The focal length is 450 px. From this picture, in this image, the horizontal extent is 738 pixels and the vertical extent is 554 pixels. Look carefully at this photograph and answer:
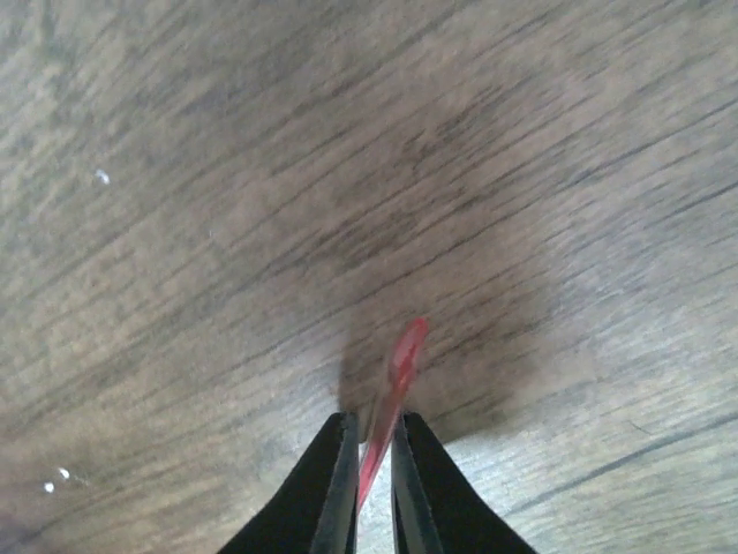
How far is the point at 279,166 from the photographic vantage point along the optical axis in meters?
0.082

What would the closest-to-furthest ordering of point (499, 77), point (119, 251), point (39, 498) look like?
point (499, 77), point (119, 251), point (39, 498)

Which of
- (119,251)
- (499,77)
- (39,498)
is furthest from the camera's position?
(39,498)

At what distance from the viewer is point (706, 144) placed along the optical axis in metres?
0.070

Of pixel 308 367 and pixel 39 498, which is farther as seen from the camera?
pixel 39 498

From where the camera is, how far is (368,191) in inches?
3.18

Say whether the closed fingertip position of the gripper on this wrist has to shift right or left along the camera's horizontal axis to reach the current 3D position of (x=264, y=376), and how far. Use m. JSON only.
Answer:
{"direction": "left", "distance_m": 0.024}

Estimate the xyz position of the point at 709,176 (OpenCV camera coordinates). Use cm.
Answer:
(5.5, -1.6, 7.1)

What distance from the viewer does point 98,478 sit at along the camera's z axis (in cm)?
11.6

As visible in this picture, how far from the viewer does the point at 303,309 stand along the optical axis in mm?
91

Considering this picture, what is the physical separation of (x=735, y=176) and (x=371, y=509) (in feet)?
0.318

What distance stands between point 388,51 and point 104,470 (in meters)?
0.119

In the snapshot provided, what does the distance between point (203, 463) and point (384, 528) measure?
4.6cm

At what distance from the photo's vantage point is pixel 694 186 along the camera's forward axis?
7.2 centimetres

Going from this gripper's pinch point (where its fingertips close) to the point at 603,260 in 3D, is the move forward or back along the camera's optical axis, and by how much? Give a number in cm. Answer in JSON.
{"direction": "back", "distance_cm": 1.7}

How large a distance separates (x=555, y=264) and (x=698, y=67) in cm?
3.6

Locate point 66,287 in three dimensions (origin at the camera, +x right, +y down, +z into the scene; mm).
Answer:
(-66, 2, 98)

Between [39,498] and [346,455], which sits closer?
[346,455]

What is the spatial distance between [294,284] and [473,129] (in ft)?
0.143

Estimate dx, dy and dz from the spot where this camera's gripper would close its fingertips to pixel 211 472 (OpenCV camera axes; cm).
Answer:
(-3.9, 1.3, 1.4)

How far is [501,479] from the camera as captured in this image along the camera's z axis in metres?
0.097

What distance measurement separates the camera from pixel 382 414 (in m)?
0.095

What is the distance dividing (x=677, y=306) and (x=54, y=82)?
0.397 ft

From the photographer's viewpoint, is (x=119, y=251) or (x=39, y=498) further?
(x=39, y=498)

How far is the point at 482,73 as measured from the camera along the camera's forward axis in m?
0.072

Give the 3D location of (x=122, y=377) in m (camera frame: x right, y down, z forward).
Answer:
(-0.057, 0.023, 0.104)

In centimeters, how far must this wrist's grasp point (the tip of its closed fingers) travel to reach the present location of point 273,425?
2.3
